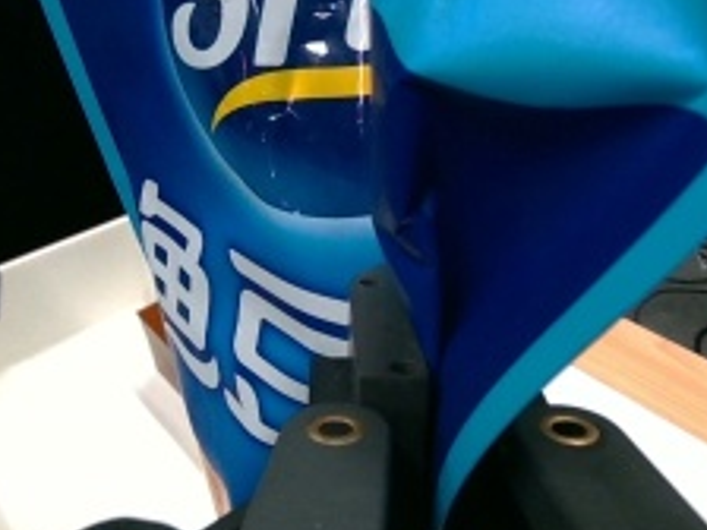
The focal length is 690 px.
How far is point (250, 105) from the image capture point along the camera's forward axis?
11.6 cm

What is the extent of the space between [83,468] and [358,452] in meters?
0.411

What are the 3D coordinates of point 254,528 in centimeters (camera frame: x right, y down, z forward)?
(-0.9, 2.3, 5.9)

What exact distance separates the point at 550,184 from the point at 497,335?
0.055ft

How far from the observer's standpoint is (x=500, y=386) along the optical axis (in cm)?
6.7

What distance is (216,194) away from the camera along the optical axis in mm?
128

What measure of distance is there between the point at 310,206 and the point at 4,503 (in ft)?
1.270

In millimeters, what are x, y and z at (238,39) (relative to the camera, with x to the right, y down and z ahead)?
(-19, -36, 112)

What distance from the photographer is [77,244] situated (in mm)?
507

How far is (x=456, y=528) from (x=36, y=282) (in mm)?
484

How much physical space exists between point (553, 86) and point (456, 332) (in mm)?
30

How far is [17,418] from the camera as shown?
46.6 cm

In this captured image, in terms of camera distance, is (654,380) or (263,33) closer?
(263,33)

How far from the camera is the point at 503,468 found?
2.89 inches

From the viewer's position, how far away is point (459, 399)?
0.245 ft

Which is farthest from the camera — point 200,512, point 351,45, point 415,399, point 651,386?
point 651,386

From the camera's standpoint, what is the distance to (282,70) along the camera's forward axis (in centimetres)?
11.1

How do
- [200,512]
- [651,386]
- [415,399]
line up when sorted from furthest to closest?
[651,386] → [200,512] → [415,399]

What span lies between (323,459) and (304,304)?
59mm

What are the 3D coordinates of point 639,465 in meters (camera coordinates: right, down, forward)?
(0.028, 0.020, 0.067)

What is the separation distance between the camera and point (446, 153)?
0.072 meters

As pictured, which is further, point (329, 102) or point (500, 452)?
point (329, 102)

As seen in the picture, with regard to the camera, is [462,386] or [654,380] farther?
[654,380]
